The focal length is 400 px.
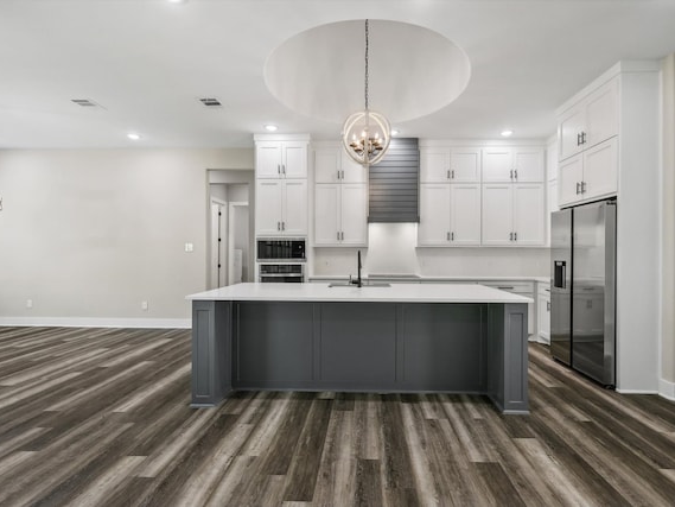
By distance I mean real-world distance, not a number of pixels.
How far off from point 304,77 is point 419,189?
85.4 inches

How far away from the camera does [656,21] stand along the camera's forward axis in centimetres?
273

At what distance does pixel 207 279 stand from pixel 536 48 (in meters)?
5.35

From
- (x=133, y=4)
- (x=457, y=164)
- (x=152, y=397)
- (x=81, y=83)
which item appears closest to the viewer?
(x=133, y=4)

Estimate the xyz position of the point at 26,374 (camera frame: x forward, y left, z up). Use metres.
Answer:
(3.99, 3.00, -1.17)

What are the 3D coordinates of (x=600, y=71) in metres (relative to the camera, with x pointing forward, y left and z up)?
(3.51, -2.39, 1.65)

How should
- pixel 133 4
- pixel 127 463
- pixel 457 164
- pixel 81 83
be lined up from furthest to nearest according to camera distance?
pixel 457 164 > pixel 81 83 > pixel 133 4 > pixel 127 463

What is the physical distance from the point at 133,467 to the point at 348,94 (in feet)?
13.7

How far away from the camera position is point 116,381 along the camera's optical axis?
378cm

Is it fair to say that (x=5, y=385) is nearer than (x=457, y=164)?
Yes

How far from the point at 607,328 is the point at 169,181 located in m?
6.20

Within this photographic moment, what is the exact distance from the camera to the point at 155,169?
6.49 meters

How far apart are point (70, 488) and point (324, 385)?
72.2 inches

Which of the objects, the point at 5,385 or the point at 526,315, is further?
the point at 5,385

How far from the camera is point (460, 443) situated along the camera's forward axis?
2462mm

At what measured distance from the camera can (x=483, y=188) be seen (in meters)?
5.61

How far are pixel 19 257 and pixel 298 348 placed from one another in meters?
5.78

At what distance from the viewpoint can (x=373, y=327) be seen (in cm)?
337

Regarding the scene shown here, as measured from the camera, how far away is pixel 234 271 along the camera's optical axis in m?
8.75

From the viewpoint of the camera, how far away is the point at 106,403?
3.24 metres

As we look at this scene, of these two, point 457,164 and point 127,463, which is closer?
point 127,463

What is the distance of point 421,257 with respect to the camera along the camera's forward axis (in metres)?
5.94

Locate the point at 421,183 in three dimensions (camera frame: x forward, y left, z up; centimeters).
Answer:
(565, -121, 100)
